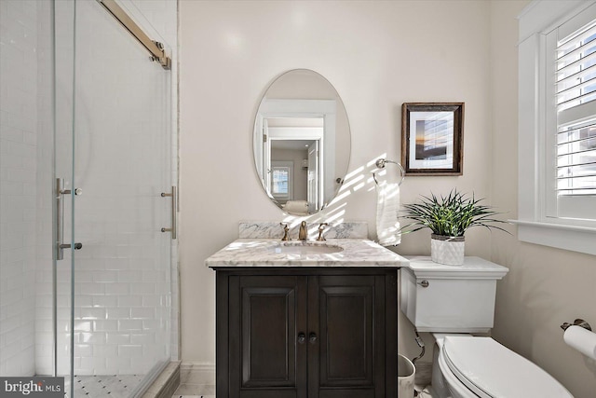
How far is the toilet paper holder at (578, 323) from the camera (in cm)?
128.6
